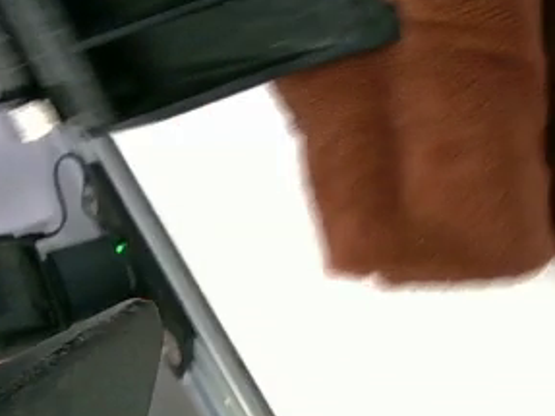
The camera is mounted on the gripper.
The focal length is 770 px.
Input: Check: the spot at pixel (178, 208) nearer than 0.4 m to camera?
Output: No
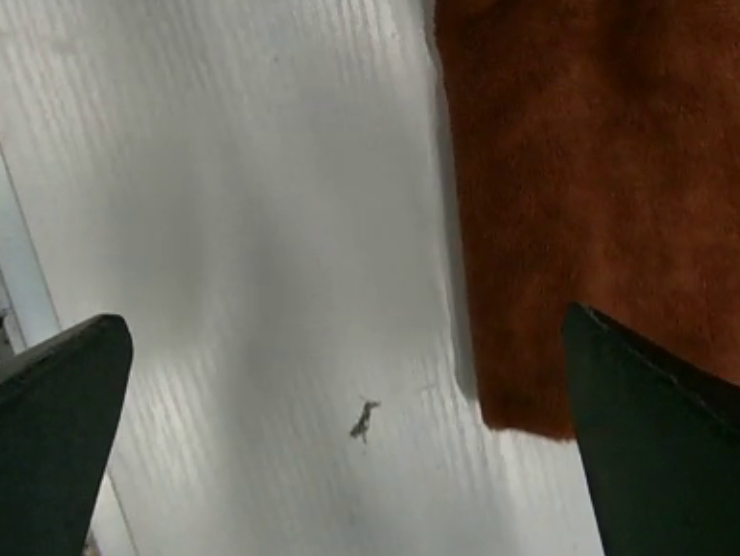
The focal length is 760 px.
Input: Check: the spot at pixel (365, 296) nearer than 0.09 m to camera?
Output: No
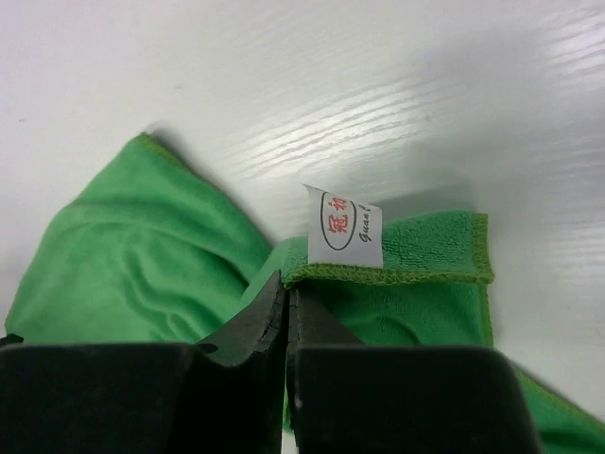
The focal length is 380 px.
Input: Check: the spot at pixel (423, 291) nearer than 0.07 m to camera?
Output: No
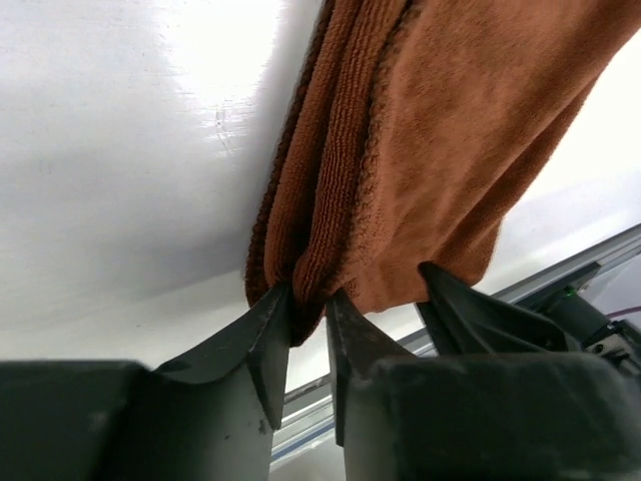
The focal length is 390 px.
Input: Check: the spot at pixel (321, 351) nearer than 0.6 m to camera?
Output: Yes
